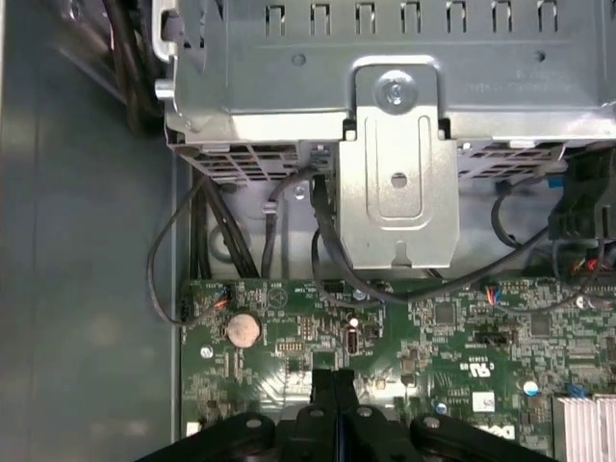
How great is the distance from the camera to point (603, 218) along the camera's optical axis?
0.524 feet

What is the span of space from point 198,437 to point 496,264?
7.47 inches

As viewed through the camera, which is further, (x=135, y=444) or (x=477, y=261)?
(x=477, y=261)

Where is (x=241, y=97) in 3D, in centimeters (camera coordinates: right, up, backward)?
(-2.7, 5.7, -15.9)

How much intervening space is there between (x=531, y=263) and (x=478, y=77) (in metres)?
0.140

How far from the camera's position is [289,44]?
0.159 metres

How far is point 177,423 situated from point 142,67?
197mm

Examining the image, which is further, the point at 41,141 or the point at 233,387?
the point at 233,387

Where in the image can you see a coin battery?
(243,330)

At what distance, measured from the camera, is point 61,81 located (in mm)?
125

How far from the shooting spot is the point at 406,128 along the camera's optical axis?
0.512ft

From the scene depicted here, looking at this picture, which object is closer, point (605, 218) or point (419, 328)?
point (605, 218)

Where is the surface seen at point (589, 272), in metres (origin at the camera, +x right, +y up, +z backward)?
(0.170, -0.023, -0.226)

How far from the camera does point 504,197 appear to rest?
225 millimetres

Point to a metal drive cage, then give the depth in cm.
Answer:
(394, 183), 15.7 cm

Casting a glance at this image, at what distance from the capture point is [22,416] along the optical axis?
10.2 cm

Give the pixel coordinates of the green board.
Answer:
[462,336]

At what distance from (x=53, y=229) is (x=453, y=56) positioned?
16.2cm

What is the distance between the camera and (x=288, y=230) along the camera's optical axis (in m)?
0.252

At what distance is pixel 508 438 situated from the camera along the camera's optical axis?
0.748 ft
